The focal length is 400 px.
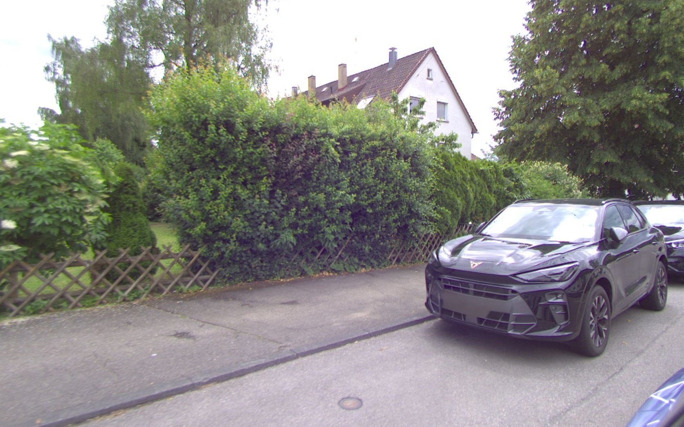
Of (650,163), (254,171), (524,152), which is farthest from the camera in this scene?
(524,152)

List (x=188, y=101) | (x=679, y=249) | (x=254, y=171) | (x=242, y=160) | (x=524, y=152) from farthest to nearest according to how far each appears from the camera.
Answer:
(x=524, y=152)
(x=679, y=249)
(x=254, y=171)
(x=242, y=160)
(x=188, y=101)

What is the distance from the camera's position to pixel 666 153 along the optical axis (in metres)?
19.3

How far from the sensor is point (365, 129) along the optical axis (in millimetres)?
7622

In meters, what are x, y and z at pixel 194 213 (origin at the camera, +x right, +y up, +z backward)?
(-2.09, 0.00, -5.68)

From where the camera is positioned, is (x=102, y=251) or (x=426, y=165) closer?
(x=102, y=251)

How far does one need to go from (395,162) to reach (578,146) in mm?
16511

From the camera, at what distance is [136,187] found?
6.19m

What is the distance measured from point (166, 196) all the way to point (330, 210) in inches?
109

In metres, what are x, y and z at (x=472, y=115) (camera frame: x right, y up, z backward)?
(9.60, 6.95, -29.09)

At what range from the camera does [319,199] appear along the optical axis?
6.84 m

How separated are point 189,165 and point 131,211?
1.15 metres

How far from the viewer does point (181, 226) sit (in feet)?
20.7

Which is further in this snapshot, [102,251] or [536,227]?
[536,227]

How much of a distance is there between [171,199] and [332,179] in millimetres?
2693

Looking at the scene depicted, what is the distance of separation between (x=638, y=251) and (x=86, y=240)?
24.1ft

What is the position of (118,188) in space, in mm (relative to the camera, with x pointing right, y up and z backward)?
(-3369, 368, -6014)

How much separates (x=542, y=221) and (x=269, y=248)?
170 inches

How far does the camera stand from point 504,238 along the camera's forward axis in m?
5.15

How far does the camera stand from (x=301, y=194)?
6.97 m

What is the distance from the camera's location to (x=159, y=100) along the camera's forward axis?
6.18m

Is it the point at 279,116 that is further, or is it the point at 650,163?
the point at 650,163

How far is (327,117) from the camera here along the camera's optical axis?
7.03 m
